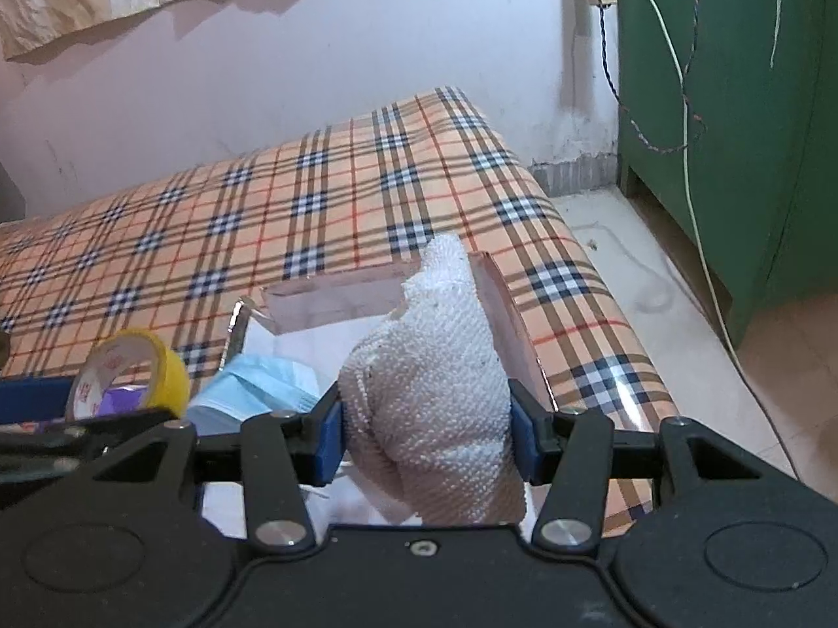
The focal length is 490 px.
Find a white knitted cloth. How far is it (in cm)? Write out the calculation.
Position in the image: (422, 387)
Edge pixels: (341, 400), (505, 374)
Apparent size = sqrt((505 - 341)**2 + (400 - 374)**2) = 166 px
True size ~ 4.1 cm
Distance from the camera = focal length * true size / apparent size = 490 * 4.1 / 166 = 12.1 cm
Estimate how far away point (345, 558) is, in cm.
5.2
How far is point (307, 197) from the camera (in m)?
0.508
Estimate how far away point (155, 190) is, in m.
0.591
